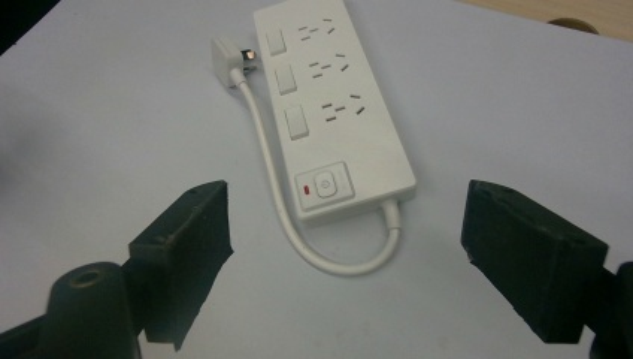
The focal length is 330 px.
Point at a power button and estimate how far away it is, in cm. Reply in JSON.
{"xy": [324, 178], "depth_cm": 22.8}
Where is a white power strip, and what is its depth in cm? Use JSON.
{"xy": [348, 168], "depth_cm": 23.0}
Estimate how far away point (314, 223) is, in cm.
23.4
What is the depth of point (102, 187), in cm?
29.4
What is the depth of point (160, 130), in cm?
30.6
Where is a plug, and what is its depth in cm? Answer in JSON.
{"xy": [232, 59], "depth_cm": 28.1}
